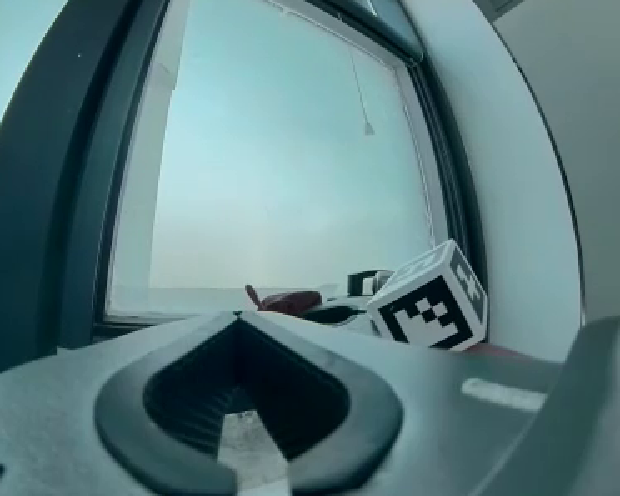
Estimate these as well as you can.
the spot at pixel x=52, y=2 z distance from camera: 5.2 in
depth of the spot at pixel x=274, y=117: 16.8 in
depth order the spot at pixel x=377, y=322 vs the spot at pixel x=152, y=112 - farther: The spot at pixel x=152, y=112
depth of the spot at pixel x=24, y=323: 4.6 in
